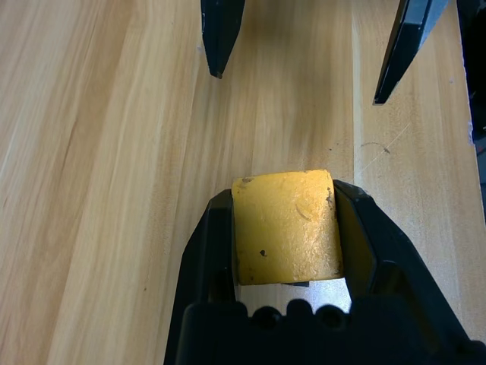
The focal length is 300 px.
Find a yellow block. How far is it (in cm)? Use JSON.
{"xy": [285, 223], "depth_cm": 11.8}
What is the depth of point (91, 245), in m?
0.239
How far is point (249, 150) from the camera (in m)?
0.251
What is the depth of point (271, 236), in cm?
11.8
